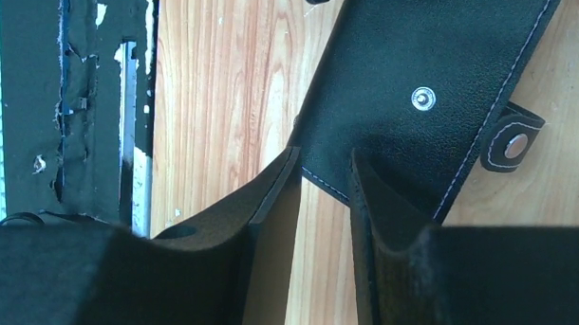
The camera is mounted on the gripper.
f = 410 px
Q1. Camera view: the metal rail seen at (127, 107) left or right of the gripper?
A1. left

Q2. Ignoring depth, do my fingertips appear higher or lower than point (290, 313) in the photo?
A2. higher

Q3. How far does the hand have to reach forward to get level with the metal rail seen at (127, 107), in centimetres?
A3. 6.8 centimetres

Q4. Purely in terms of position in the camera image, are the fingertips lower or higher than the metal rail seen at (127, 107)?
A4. lower

